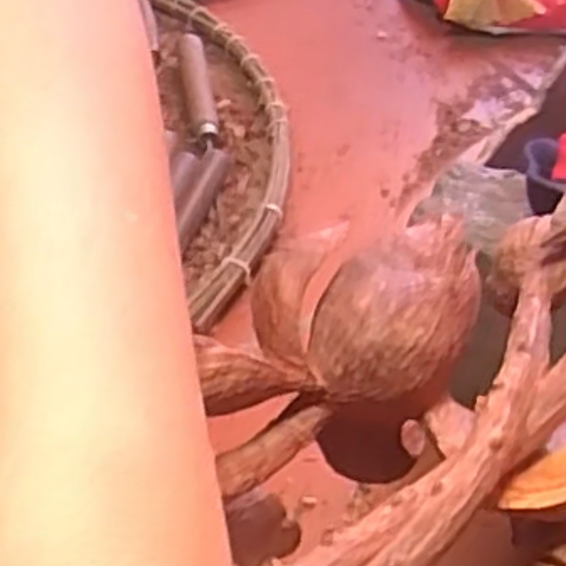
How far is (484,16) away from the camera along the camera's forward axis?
0.74m

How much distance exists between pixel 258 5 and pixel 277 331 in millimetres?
652

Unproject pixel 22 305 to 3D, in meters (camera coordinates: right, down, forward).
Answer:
(-0.044, 0.004, 0.166)

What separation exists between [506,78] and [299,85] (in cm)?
16.8

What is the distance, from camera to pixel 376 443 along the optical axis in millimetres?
269

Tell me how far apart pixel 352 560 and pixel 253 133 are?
512 mm

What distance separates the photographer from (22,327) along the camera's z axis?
0.16m

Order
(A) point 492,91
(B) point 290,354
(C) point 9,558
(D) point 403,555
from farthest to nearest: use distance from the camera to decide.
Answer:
(A) point 492,91 → (B) point 290,354 → (D) point 403,555 → (C) point 9,558

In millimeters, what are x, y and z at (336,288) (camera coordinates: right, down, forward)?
(14, 1, 255)

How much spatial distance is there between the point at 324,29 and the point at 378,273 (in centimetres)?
60.1

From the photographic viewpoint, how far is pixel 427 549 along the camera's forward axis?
0.21 metres

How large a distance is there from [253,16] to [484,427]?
2.219ft

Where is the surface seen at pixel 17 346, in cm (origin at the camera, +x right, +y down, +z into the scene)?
(-4.3, 1.0, 16.1)

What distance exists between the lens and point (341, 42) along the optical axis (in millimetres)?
795

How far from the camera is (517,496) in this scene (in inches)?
8.90

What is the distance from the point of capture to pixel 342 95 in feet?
2.50

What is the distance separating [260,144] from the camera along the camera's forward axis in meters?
0.68

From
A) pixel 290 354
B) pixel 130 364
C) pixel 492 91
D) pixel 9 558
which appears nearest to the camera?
pixel 9 558

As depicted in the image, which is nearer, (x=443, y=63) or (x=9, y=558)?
(x=9, y=558)

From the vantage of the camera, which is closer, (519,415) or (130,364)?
(130,364)

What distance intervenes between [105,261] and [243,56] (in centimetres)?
59.7

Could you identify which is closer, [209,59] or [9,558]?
[9,558]

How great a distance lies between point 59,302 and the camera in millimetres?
167
